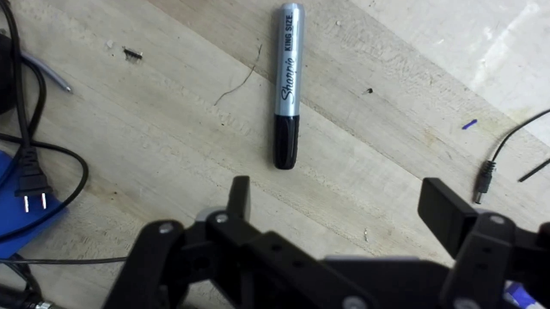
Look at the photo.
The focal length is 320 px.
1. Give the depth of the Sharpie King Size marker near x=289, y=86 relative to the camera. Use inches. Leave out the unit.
10.3
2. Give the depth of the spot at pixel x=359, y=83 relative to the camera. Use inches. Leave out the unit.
11.1
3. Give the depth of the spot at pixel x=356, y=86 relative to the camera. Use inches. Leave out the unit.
11.1
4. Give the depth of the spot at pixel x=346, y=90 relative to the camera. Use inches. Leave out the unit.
11.2
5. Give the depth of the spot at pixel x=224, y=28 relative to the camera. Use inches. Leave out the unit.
10.6
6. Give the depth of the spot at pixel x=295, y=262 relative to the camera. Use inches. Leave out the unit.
3.4
